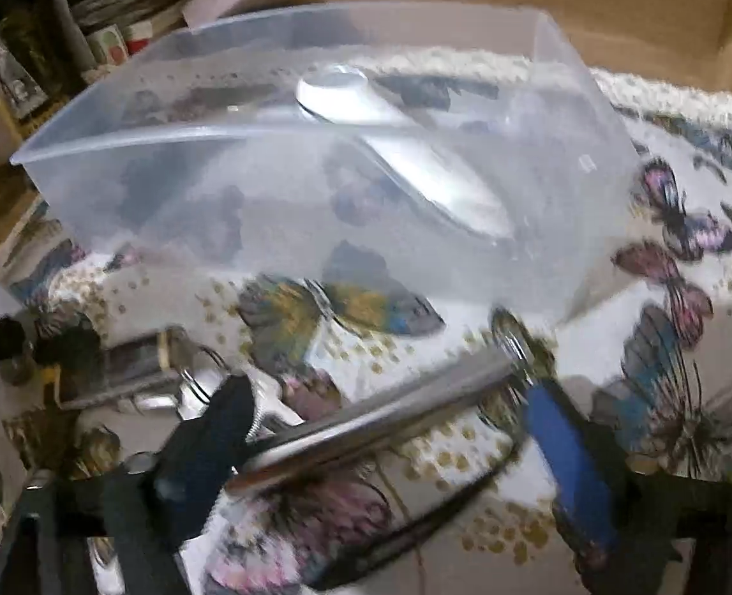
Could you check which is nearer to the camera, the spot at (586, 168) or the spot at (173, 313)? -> The spot at (586, 168).
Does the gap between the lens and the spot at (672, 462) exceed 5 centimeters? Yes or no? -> Yes.
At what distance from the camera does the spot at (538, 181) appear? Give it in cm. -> 8.9 centimeters.
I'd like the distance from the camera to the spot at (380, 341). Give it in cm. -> 13.8 centimeters.
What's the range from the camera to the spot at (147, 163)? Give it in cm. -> 11.6 centimeters.
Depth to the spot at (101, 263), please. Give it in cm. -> 17.8 centimeters.
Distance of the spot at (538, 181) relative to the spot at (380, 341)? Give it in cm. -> 7.6 centimeters.
